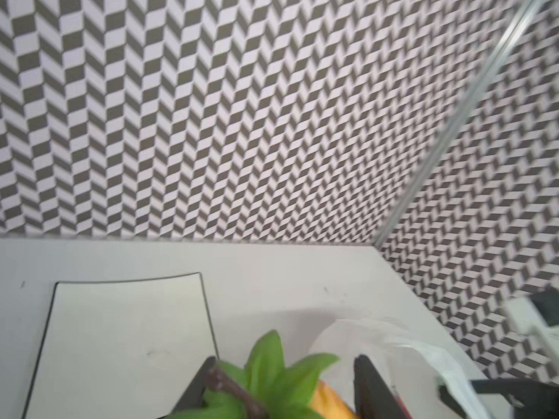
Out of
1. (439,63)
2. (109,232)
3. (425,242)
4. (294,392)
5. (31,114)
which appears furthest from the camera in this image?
(425,242)

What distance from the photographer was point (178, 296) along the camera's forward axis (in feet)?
1.535

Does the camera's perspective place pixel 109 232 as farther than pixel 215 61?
Yes

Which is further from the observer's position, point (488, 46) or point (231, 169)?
point (488, 46)

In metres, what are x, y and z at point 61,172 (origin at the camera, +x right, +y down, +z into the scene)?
(-0.387, -0.060, 0.443)

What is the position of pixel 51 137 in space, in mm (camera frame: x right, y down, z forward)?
(-376, -109, 414)

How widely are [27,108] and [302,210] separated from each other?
22.70 inches

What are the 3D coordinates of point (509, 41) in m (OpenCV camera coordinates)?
(0.531, -0.367, 0.626)

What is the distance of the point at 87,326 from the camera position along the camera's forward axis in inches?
14.52

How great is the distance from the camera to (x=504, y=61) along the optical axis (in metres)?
0.634

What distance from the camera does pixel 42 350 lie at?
32.6 centimetres

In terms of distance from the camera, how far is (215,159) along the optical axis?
544 millimetres

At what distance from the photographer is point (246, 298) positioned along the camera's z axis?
525 mm

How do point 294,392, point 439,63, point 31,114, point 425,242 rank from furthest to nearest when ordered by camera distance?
point 425,242 → point 439,63 → point 31,114 → point 294,392

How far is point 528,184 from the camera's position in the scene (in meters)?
0.594

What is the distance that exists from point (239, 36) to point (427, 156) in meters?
0.610

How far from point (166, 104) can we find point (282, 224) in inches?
15.57

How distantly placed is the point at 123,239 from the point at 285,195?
0.386 metres

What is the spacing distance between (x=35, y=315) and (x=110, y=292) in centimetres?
9.6

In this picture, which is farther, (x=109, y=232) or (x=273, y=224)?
(x=273, y=224)

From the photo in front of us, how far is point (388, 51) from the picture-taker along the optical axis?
1.825 feet

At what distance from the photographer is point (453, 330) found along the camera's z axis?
2.324 feet

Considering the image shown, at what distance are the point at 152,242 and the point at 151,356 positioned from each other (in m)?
0.250
